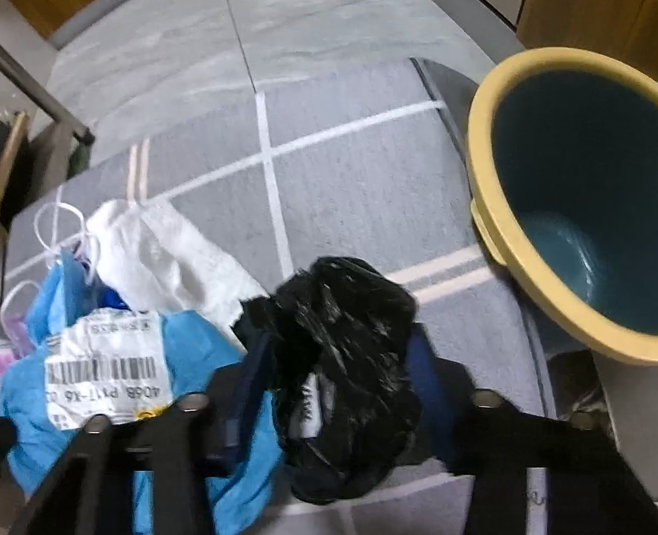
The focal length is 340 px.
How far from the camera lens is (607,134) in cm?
23.8

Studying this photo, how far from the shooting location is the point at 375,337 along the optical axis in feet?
0.348

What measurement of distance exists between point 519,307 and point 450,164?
0.340 feet

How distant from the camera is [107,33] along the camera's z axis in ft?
2.584

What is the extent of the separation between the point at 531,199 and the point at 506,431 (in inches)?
14.67

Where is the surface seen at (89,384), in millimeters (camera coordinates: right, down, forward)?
(-122, 61, 134)

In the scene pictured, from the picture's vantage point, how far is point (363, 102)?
0.237m

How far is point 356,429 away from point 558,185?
1.238ft

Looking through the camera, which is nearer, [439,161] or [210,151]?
[439,161]

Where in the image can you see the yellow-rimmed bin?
(500, 224)

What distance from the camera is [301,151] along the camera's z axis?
236 mm

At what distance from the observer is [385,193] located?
21.6 cm

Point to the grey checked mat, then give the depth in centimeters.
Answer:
(340,174), 22.6 centimeters

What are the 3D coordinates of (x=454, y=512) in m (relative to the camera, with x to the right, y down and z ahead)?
(0.074, 0.151, 0.158)

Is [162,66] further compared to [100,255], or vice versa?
[162,66]

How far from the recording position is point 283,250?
220 mm

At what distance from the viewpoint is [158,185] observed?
0.253 m

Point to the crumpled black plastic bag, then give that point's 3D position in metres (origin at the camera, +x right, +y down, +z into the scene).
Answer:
(340,329), at (0.003, 0.020, 0.107)

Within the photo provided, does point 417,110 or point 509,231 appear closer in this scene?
point 509,231

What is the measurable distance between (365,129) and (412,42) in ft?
1.533
